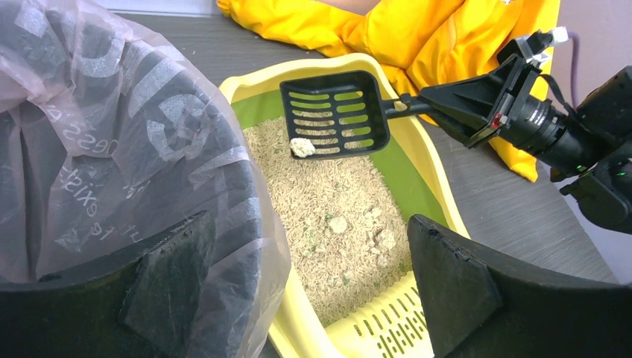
### For this image, determine the depth of the surface at (203,171). (Unit: centimeters)
I'd estimate 16.4 cm.

### depth from camera for the surface at (203,281)
(Unit: centimeters)
I'd say 13.7 cm.

### What distance separates the surface at (179,225) from the camera? (Unit: centimeters)
12.3 cm from the camera.

### From where the camera stands, is the surface at (105,276) or the surface at (608,222) closer?
The surface at (105,276) is nearer the lens.

### the depth at the surface at (296,17)? (Unit: centimeters)
Estimated at 56.4 cm.

